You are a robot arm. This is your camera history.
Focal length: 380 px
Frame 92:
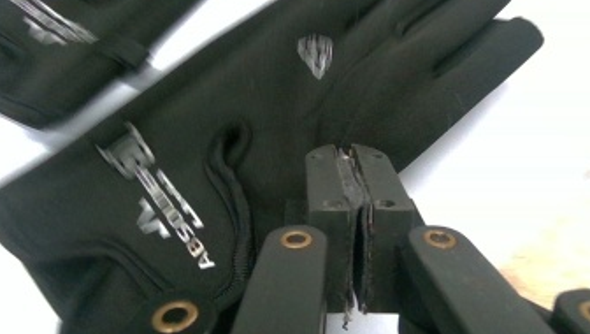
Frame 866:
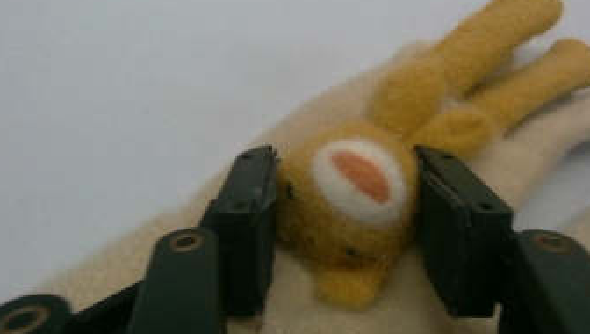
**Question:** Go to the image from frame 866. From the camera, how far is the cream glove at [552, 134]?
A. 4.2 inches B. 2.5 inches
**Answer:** A

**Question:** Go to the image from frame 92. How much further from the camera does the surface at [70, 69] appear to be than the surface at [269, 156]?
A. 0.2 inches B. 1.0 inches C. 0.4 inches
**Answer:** B

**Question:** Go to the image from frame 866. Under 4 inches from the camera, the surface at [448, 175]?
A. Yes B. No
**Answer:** A

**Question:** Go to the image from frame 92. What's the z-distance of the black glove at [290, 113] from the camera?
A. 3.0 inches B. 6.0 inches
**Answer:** B

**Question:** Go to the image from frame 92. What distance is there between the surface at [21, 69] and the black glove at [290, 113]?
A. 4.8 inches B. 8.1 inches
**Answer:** A

